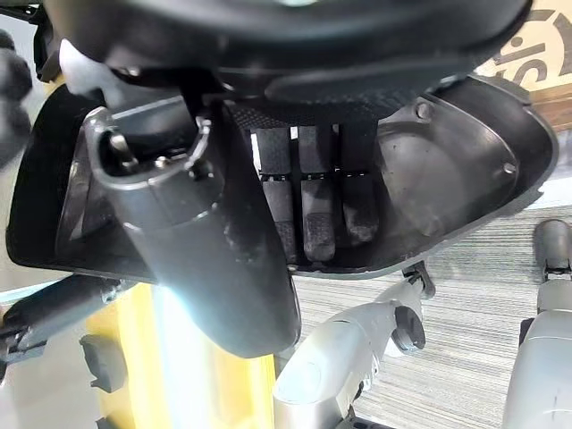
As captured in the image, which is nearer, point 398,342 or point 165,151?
point 165,151

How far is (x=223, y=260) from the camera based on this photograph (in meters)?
0.063

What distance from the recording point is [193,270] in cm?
6.3

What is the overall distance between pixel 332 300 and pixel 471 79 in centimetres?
85.7

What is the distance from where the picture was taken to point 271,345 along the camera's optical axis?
0.085 meters

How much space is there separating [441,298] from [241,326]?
0.779m

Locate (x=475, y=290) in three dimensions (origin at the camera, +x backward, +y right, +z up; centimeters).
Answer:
(-65.6, 46.8, -16.7)

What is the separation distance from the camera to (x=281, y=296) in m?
0.077

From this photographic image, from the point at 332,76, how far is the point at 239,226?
3.6 centimetres

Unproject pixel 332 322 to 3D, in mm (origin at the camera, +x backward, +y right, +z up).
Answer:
(-413, 73, -154)

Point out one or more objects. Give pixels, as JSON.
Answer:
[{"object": "shell", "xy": [447, 170]}]

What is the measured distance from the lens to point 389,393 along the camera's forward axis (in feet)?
2.716

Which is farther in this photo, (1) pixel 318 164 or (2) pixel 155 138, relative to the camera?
(1) pixel 318 164

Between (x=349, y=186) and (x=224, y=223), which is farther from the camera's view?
(x=349, y=186)

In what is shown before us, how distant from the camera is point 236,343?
82 millimetres

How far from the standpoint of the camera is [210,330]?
7.8 centimetres

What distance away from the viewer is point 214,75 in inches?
2.04
